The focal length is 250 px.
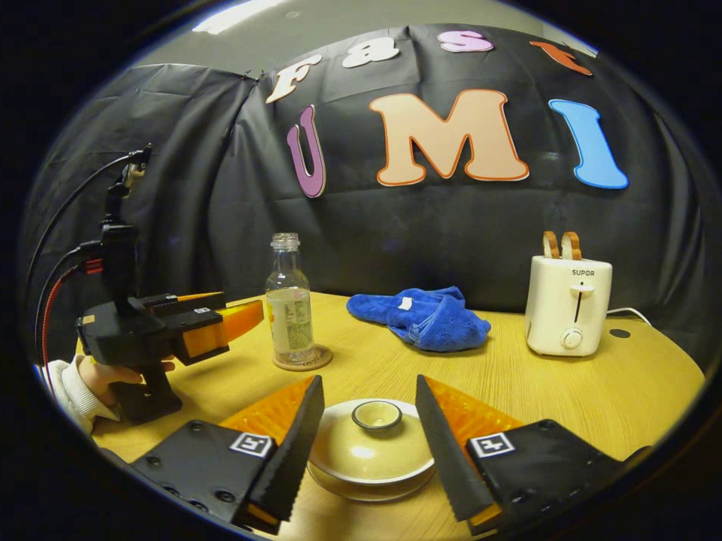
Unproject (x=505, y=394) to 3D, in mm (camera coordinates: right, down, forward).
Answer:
(173, 171, 219)

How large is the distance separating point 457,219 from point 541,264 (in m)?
0.288

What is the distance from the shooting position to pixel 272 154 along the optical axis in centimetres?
79.5

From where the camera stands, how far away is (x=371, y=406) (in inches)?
5.88

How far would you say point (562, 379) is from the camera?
0.692 feet

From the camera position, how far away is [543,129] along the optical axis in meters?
0.374

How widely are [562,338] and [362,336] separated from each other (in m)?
0.361

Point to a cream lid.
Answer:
(370, 448)

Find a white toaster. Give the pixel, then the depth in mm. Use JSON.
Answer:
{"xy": [568, 305], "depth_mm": 256}

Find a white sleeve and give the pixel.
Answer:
(74, 395)

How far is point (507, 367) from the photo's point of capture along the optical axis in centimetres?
28.3

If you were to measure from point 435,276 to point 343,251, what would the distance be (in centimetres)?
29.4

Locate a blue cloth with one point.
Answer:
[424, 319]

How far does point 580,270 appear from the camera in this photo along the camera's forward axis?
23.9cm

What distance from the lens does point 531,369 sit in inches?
10.34

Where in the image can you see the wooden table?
(571, 398)

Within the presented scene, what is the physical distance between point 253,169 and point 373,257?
0.672 meters

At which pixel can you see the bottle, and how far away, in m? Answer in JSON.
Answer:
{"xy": [291, 309], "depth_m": 0.288}

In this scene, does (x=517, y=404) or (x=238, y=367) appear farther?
(x=238, y=367)

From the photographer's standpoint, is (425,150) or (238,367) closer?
(238,367)

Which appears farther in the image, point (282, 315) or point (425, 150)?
point (425, 150)

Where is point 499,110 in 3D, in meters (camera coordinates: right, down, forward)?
(0.351, -0.482, 0.421)

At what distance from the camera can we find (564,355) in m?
0.271
